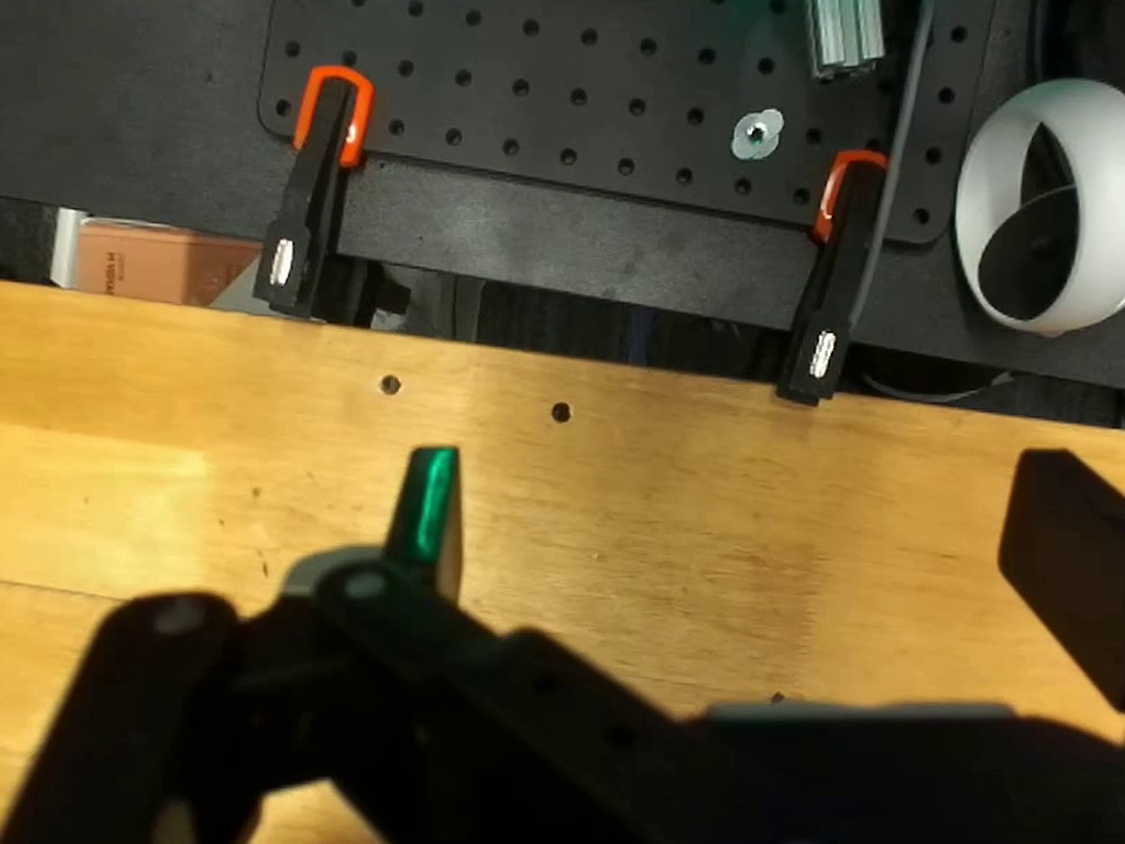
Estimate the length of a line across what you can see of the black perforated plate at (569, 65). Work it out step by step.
Physical size ≈ 28.7 cm
Opposite edges: (262, 81), (903, 81)
Size in the image = 903 - 262 = 641 px
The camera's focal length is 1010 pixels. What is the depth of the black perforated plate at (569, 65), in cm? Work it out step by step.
Depth = focal length * physical size / size in the image = 1010 * 28.7 / 641 = 45.2 cm
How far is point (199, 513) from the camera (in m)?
0.492
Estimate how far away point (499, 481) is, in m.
0.478
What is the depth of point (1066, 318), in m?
0.392
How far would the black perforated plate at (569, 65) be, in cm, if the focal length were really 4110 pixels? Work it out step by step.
Depth = focal length * physical size / size in the image = 4110 * 28.7 / 641 = 184.0 cm
